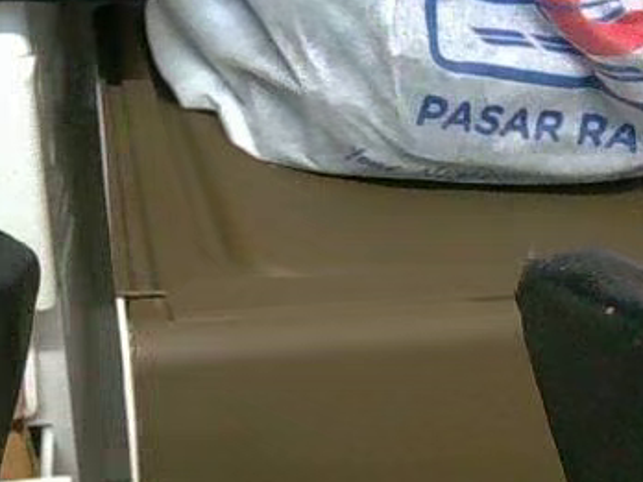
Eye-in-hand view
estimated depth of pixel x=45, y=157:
37.5 cm
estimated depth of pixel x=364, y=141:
35.1 cm
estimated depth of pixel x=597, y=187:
40.3 cm
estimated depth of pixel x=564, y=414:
9.6 cm
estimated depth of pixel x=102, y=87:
39.5 cm
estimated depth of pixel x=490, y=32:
33.7 cm
